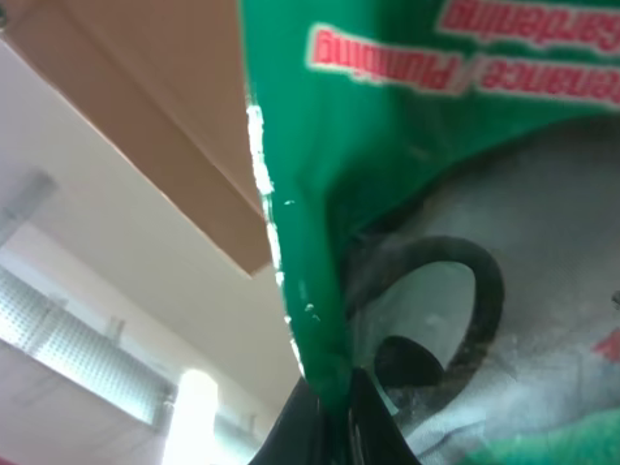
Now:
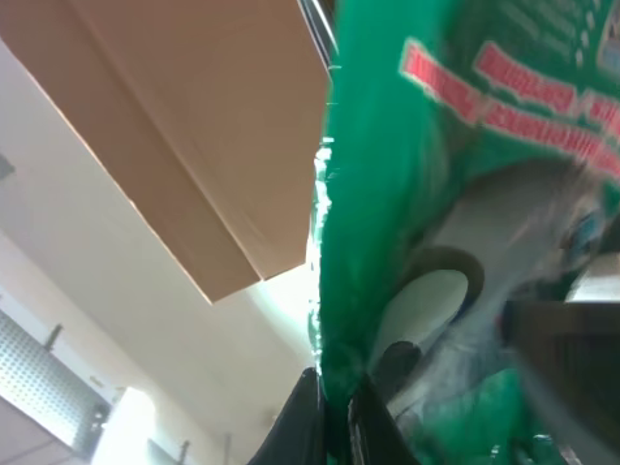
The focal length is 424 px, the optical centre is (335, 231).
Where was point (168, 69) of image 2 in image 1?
[178, 70]
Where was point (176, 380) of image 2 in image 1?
[234, 360]
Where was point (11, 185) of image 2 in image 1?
[58, 200]
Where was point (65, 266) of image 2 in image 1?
[118, 267]
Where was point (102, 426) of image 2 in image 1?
[172, 405]
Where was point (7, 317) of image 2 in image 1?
[76, 318]
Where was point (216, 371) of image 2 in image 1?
[269, 348]
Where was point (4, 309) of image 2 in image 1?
[73, 312]
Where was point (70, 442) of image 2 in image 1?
[150, 421]
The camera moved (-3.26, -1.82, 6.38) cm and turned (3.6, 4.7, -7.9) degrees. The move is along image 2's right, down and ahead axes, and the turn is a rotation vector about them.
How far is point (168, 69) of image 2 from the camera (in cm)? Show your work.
Match in image 1: (178, 70)
Lens distortion: small
Corrected for the turn = (178, 70) rotated by (-3.6, -4.7, 7.9) degrees = (164, 73)
Shift in x = 164 - 168 = -4 px, too small to triangulate
Depth by eye ≈ 76.6 cm
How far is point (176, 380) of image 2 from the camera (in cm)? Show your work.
Match in image 1: (234, 360)
Lens distortion: small
Corrected for the turn = (234, 360) rotated by (-3.6, -4.7, 7.9) degrees = (174, 375)
Shift in y = 375 - 380 = -5 px, too small to triangulate
Depth by eye ≈ 279.8 cm
